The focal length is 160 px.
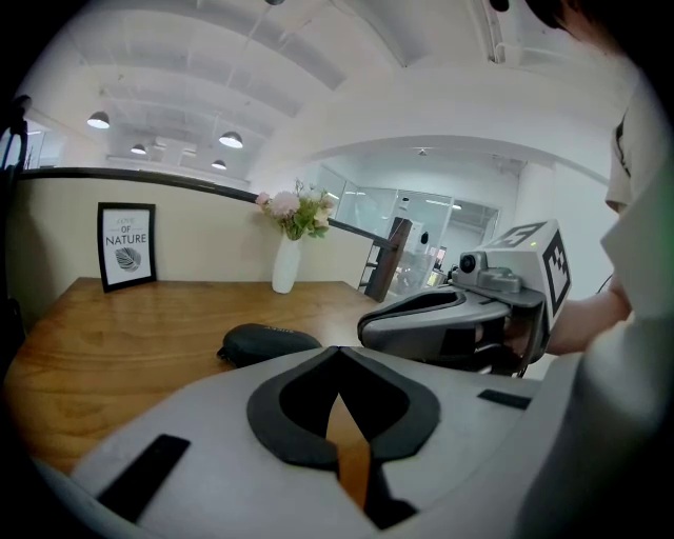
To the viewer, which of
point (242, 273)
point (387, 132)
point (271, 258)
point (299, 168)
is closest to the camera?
point (242, 273)

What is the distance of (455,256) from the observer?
3133mm

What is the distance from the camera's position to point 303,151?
2560mm

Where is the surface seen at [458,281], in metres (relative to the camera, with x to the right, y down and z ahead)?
(0.121, 0.013, 0.137)

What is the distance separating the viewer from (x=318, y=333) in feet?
1.17

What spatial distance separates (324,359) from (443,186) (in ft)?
12.01

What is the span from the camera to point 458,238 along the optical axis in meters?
3.04

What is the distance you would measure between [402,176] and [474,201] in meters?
1.57

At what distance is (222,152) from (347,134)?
4429mm

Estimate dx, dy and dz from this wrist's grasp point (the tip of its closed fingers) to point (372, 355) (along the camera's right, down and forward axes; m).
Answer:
(0.013, 0.000, -0.021)

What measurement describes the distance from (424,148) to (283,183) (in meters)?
2.88

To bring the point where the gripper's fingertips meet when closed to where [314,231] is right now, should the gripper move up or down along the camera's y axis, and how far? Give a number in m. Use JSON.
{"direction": "up", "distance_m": 0.156}

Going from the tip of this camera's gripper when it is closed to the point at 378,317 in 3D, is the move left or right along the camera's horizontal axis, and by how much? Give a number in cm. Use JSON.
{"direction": "right", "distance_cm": 2.1}

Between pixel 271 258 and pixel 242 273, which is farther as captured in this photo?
pixel 271 258

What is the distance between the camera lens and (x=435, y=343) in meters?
0.08

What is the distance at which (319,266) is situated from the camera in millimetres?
693

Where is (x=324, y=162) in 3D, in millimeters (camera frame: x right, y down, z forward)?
(-287, -2326, 3105)

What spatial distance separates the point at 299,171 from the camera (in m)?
2.83

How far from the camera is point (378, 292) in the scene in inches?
60.08

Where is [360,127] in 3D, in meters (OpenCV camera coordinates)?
(0.307, -1.903, 1.722)

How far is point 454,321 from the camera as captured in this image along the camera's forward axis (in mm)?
79

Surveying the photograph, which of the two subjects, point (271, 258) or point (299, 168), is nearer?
point (271, 258)

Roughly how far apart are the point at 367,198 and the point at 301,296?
12.629 ft

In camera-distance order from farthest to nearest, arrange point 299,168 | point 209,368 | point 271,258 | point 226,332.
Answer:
point 299,168, point 271,258, point 226,332, point 209,368

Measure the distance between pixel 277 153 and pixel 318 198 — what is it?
4098mm

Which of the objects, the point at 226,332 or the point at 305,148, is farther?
the point at 305,148

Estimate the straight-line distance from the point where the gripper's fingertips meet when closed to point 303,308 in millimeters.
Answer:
353
